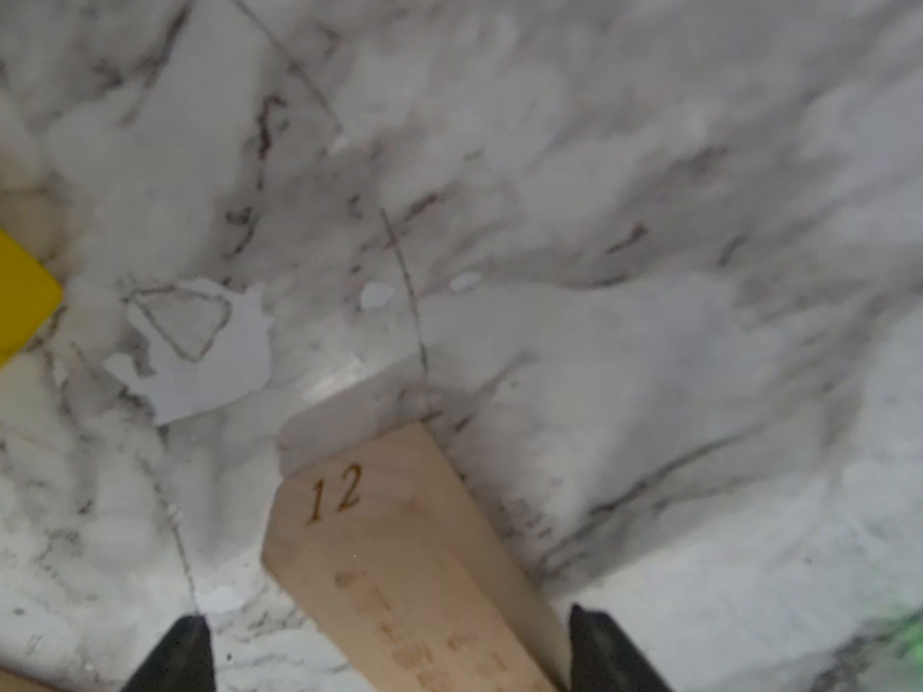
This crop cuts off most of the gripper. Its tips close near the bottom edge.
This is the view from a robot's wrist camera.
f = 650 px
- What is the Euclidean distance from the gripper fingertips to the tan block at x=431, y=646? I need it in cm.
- The distance separating the tan block at x=431, y=646 from the fingertips is 1.1 cm.
